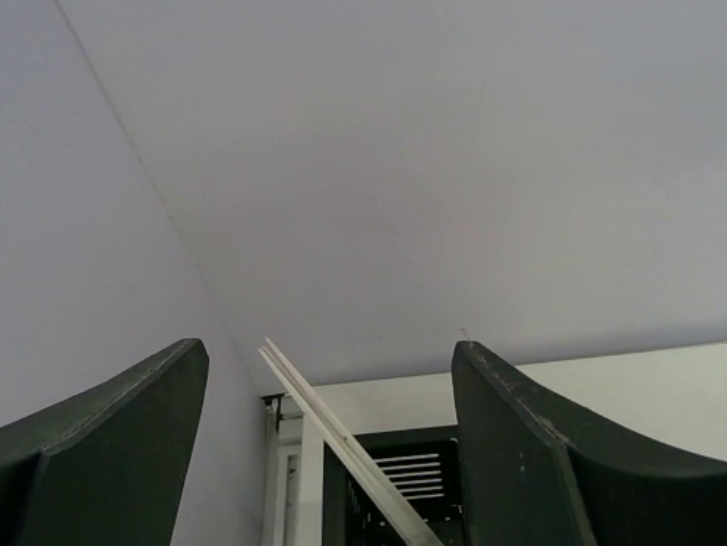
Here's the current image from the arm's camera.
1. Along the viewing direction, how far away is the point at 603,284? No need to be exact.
About 0.50m from the camera.
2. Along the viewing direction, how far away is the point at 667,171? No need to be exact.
About 0.42m from the camera.
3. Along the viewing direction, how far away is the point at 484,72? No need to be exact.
About 0.36m from the camera.
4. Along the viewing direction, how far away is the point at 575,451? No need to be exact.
About 0.08m from the camera.
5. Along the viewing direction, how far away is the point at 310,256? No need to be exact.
About 0.47m from the camera.
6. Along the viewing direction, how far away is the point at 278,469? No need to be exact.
About 0.55m from the camera.
